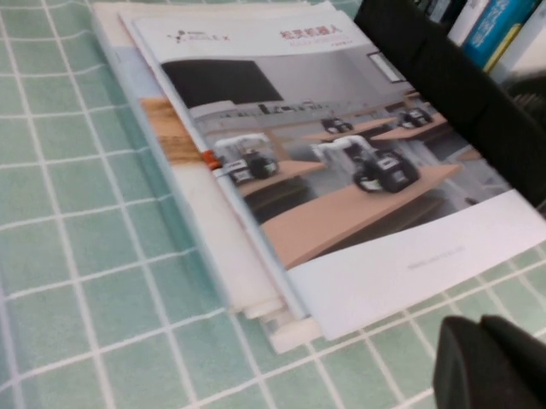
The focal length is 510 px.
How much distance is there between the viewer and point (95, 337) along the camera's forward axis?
10.94 inches

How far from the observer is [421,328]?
33.8cm

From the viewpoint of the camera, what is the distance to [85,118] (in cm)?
37.5

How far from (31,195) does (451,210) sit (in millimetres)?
283

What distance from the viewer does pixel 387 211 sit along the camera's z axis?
352 mm

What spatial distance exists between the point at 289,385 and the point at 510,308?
0.182 metres

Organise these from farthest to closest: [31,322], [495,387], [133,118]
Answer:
[133,118] > [31,322] > [495,387]

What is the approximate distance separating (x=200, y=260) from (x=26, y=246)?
0.100 meters

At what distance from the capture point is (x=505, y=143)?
41.5 cm

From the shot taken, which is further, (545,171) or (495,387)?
(545,171)

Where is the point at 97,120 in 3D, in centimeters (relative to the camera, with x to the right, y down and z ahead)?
(-12.2, -6.5, 37.7)

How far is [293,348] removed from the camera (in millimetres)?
303

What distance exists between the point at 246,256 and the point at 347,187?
0.098 metres

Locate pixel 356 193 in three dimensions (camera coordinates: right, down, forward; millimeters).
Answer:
(62, -11, 355)

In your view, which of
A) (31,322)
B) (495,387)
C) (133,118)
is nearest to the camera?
(495,387)

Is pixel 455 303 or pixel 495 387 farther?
pixel 455 303

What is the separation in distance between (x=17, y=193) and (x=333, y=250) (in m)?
0.198

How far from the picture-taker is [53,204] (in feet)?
1.057

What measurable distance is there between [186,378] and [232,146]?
155mm

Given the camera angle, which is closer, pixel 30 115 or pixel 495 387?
pixel 495 387

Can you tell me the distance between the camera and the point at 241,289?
286mm

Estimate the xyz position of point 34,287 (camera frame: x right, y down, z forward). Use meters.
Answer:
(-0.127, 0.043, 0.286)

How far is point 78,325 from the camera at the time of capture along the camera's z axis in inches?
11.00
